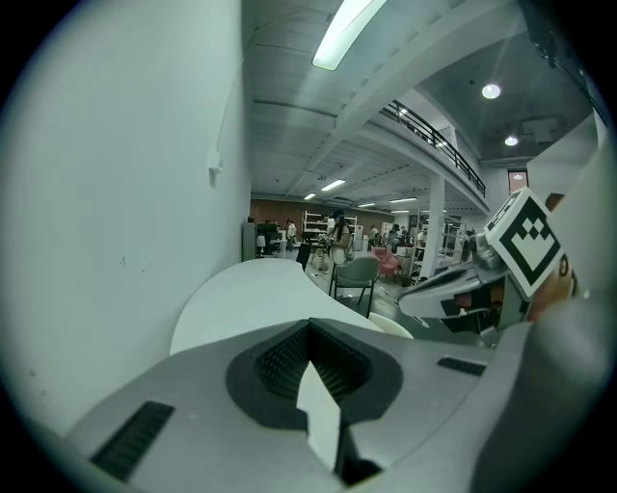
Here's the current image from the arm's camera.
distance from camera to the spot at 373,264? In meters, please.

1.42 m

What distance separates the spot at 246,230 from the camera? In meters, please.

1.67 m

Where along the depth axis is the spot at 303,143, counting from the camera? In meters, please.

2.44 m

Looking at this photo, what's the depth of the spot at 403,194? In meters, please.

4.68 m

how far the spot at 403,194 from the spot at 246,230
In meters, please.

5.58 m

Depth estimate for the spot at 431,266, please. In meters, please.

2.63 m

